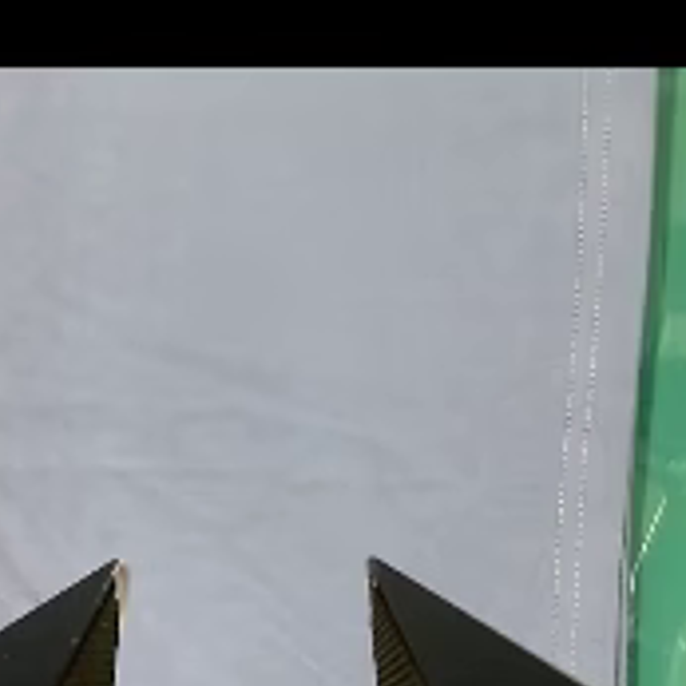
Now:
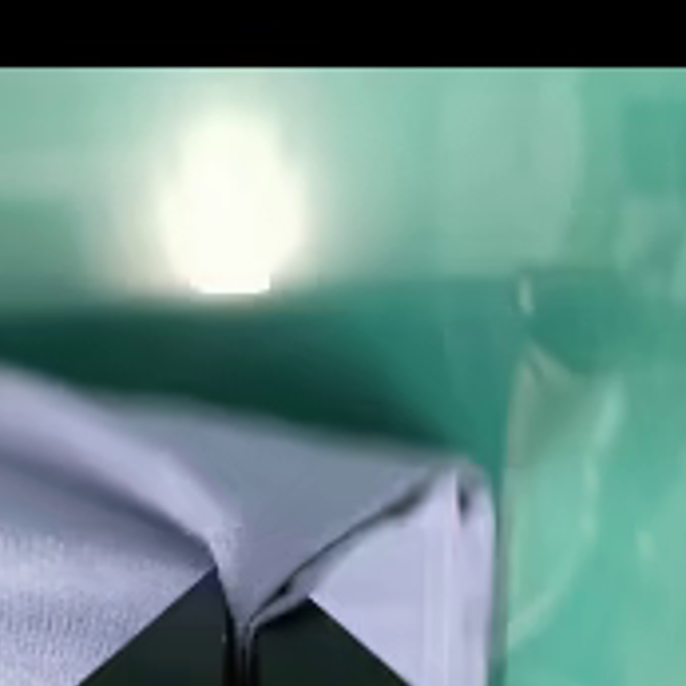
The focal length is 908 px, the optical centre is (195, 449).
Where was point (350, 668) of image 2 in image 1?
on the gripper
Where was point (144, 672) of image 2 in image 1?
on the gripper
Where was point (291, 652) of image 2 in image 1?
on the gripper
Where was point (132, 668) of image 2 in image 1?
on the gripper
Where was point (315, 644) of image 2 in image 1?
on the gripper
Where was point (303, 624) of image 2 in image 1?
on the gripper
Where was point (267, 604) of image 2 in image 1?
on the gripper
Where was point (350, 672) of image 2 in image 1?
on the gripper
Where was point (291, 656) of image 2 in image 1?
on the gripper
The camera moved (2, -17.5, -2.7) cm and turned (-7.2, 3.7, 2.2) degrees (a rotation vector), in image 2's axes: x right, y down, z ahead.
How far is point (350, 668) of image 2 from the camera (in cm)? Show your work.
Match in image 1: it moves with the camera, so can't triangulate
Depth ~ 11.9 cm
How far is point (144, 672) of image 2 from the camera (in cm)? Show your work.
Match in image 1: it moves with the camera, so can't triangulate
Depth ~ 11.8 cm
